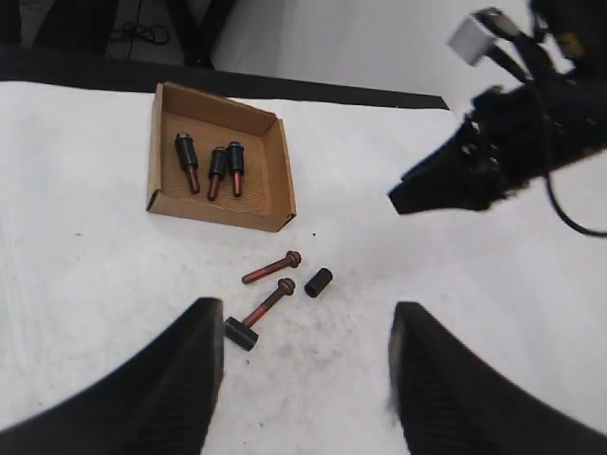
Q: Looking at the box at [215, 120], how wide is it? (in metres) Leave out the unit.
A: 0.157
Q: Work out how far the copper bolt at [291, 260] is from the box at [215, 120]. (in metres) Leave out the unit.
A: 0.202
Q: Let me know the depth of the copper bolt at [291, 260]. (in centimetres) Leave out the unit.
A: 51.4
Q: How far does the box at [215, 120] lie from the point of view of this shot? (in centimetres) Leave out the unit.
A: 58.0
